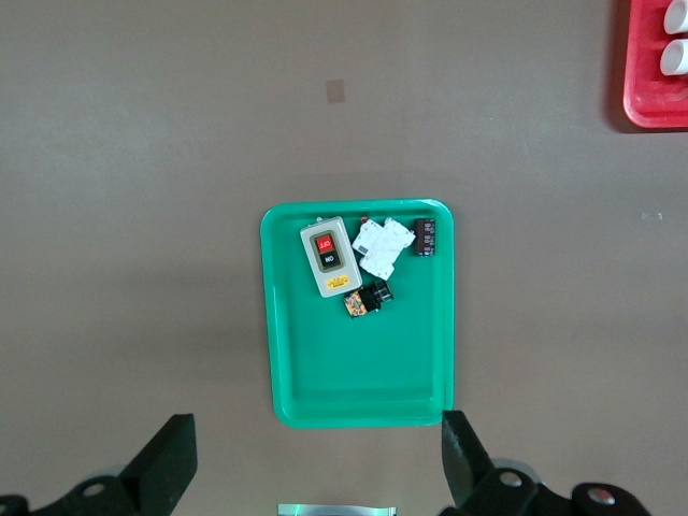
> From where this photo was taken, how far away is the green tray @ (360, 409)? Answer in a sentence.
Measured from the camera, the green tray @ (360, 409) is 24.9 inches away.
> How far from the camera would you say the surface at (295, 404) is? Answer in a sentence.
From the lens, the surface at (295, 404) is about 25.0 inches away.
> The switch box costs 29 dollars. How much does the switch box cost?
The switch box costs 29 dollars.
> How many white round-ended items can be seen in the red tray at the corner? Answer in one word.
Two
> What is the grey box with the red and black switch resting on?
The green tray.
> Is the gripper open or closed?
It is open.
